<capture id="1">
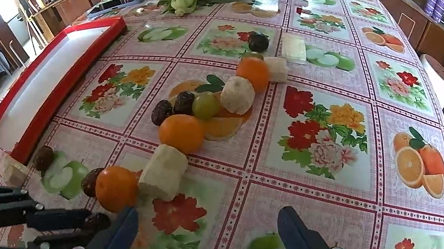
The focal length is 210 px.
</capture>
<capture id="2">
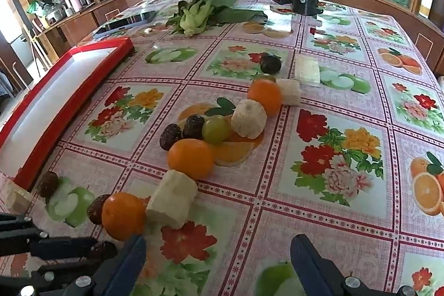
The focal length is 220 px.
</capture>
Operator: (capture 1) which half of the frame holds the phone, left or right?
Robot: left
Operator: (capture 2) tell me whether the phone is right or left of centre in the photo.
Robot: left
